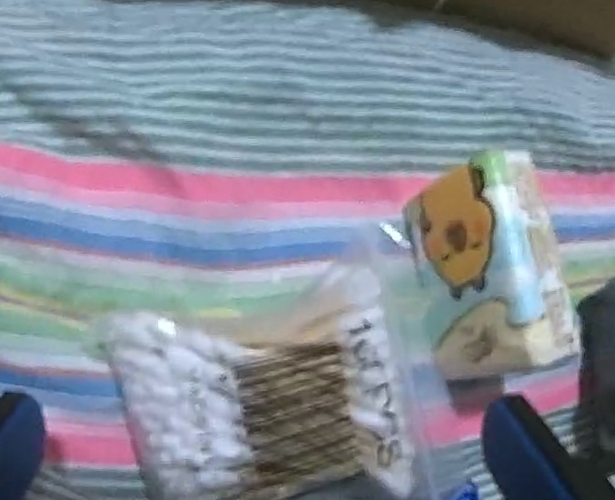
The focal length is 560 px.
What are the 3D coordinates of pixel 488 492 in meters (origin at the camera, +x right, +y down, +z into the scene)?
(0.064, 0.084, 0.175)

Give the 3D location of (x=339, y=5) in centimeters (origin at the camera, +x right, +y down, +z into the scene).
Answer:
(1.3, -9.1, 19.5)

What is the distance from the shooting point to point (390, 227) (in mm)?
187

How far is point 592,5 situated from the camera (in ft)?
0.68

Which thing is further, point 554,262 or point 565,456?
point 554,262

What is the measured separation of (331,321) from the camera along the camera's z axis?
0.14 meters

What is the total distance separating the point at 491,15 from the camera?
0.713 ft

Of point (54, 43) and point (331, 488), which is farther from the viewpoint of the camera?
point (54, 43)

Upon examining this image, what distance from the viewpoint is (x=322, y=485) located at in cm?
12.3

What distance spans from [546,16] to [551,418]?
169mm

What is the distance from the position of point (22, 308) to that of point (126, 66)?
3.16 inches

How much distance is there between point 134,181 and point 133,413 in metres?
0.07

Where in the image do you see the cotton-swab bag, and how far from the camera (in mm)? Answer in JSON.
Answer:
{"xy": [264, 414], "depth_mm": 122}

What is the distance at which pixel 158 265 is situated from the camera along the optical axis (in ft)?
0.52

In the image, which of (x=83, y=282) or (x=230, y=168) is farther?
(x=230, y=168)

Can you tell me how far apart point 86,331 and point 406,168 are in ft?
0.38

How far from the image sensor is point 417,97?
19.0cm

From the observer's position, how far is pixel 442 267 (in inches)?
6.72
